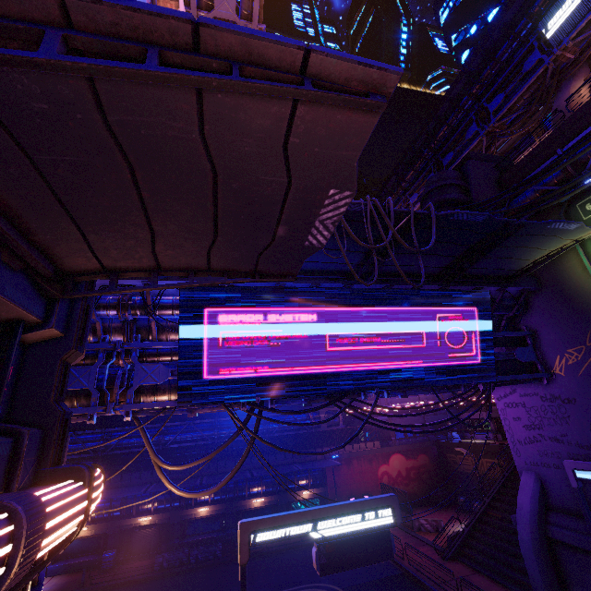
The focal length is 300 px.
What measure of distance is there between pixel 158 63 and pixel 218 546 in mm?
32365

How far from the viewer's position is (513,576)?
1700 cm

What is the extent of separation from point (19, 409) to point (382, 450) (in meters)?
35.6

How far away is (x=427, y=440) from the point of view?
35312 mm

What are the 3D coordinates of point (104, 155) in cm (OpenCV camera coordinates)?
(-197, -144, 305)

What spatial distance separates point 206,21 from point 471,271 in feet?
48.5

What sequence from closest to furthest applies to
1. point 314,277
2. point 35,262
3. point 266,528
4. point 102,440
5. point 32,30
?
point 32,30 → point 35,262 → point 266,528 → point 314,277 → point 102,440

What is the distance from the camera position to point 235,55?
7.70 ft

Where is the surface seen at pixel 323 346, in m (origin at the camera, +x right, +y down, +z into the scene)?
(1.15, 2.08, 12.02)

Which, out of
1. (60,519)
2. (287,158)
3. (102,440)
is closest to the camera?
(287,158)

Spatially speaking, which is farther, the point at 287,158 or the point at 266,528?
the point at 266,528

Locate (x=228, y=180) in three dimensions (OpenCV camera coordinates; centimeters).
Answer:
(-80, -137, 353)

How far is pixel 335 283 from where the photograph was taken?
12.7 meters

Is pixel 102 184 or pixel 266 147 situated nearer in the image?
pixel 266 147

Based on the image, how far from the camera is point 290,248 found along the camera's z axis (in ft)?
16.4

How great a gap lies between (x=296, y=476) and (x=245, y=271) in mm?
31667

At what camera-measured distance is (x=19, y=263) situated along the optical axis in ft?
13.3

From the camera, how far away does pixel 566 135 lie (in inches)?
673

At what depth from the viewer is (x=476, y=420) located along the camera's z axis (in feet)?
115

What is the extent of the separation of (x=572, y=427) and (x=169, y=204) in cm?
1962

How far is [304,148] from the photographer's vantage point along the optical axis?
10.4 feet

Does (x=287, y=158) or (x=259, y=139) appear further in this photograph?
(x=287, y=158)

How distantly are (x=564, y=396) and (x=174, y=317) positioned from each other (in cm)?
1875
